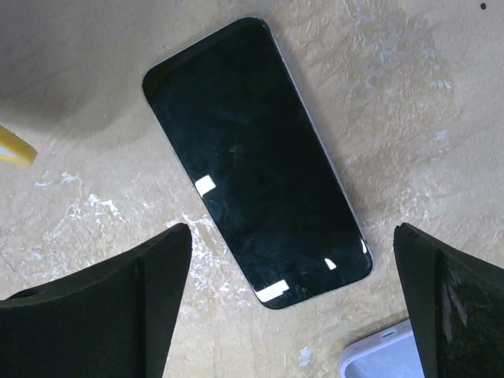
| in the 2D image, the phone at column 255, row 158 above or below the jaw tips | Above. |
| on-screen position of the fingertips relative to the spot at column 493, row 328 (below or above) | Above. |
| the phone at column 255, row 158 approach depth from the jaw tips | 44 millimeters. |
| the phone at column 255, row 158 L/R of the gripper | Left. |
